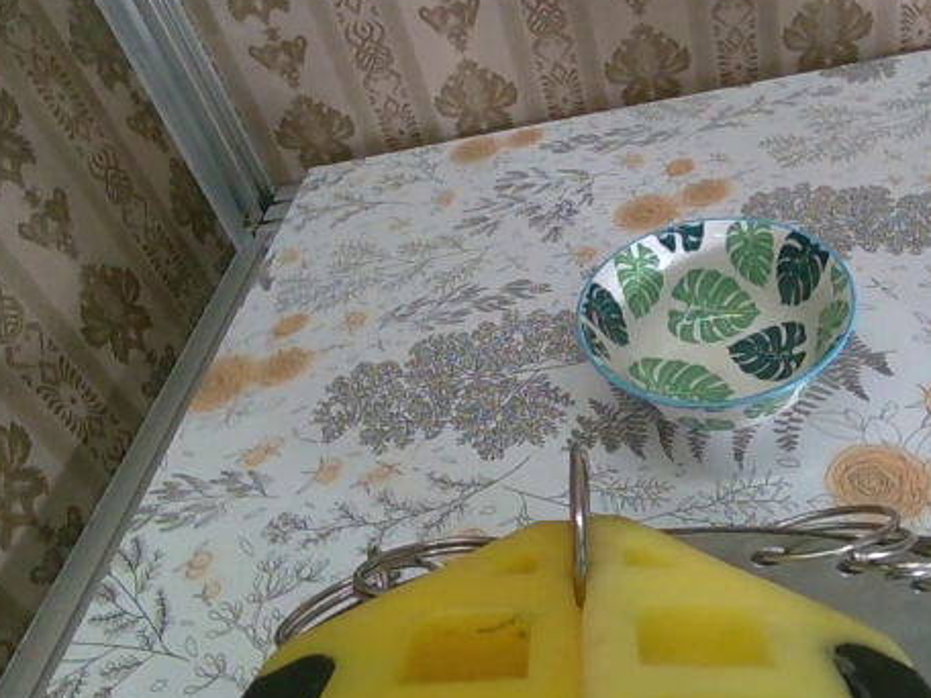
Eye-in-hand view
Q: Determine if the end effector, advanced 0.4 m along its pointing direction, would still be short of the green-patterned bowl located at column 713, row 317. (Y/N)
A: N.
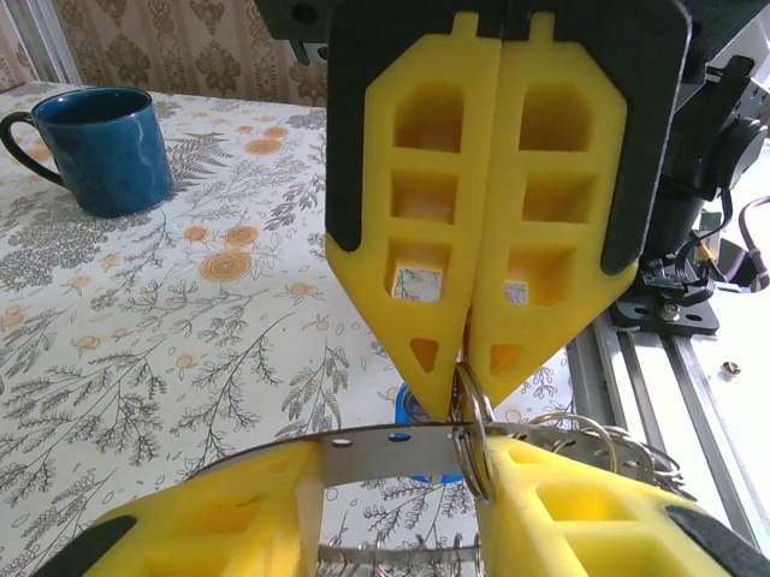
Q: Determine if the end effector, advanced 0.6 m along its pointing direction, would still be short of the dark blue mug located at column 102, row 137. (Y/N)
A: N.
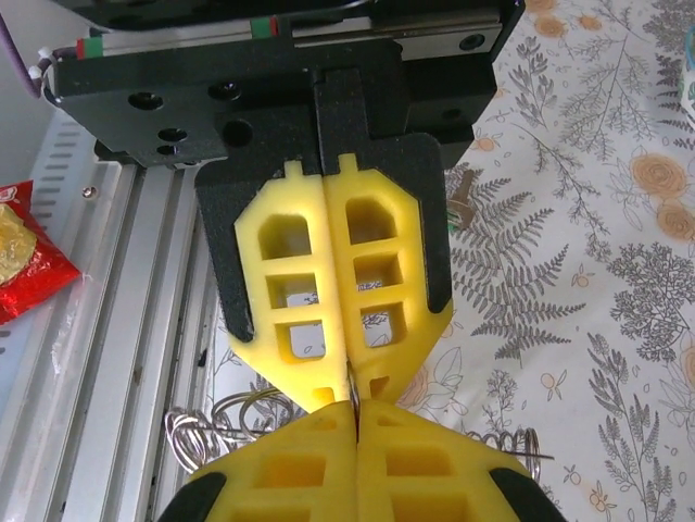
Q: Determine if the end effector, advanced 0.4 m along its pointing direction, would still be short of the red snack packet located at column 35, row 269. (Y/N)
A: N.
